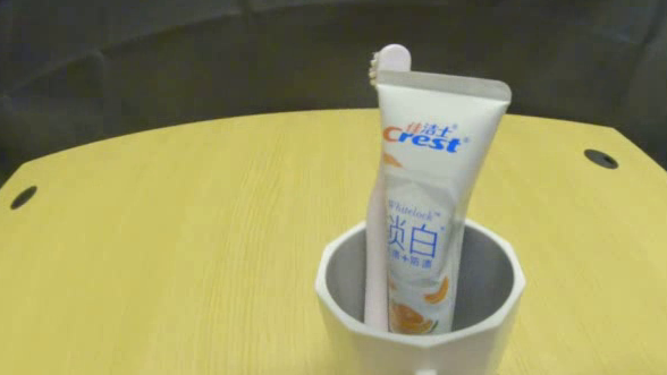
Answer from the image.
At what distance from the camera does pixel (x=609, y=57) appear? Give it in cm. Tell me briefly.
The range from the camera to pixel (x=609, y=57) is 44.7cm.

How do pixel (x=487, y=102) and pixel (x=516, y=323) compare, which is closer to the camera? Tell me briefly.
Weighing pixel (x=487, y=102) against pixel (x=516, y=323) for camera distance, the nearer is pixel (x=487, y=102).

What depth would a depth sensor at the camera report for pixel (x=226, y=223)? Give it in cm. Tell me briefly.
From the viewpoint of this photo, pixel (x=226, y=223) is 35.7cm away.

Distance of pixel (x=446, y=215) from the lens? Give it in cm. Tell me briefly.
From the lens, pixel (x=446, y=215) is about 11.2cm away.

